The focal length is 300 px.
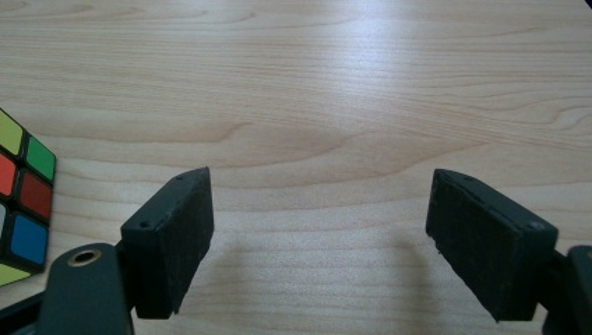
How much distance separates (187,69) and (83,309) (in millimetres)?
148

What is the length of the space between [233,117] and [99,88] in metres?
0.08

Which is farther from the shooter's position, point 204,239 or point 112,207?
point 112,207

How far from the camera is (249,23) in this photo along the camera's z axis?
0.640ft

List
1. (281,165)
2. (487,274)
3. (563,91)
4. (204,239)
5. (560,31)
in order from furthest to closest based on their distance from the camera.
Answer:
1. (560,31)
2. (563,91)
3. (281,165)
4. (204,239)
5. (487,274)

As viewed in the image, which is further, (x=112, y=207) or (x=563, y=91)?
(x=563, y=91)

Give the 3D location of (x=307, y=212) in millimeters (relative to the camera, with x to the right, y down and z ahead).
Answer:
(5, 18, 120)

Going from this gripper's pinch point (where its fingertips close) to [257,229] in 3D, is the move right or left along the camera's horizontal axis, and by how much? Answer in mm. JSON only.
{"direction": "left", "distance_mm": 23}

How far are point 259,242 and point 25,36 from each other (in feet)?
0.69

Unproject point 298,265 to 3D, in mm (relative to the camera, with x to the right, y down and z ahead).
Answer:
(1, 35, 108)

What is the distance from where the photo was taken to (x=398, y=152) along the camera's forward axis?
135mm

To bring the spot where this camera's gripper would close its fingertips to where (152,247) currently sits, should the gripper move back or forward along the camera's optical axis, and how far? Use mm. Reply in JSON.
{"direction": "back", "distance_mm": 49}

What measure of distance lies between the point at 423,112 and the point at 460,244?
0.283 ft

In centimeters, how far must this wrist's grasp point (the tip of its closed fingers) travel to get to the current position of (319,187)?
1.4

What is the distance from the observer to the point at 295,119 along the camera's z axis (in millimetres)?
147

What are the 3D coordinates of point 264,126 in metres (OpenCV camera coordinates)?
(-0.015, -0.020, 0.145)

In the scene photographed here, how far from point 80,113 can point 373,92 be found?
0.493 feet

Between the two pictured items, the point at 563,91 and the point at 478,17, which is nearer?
the point at 563,91

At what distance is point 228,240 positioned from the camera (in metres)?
0.11

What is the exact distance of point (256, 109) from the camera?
15.2cm

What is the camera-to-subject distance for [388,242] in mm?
112

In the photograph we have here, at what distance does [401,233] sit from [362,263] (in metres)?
0.02

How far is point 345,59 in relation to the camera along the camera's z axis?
0.17 meters

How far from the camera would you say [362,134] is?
141mm

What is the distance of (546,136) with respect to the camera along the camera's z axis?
0.450ft

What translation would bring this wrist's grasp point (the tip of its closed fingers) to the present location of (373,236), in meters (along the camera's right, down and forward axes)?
(0.021, 0.019, 0.001)

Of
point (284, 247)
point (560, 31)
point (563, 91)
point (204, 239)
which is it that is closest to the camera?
point (204, 239)
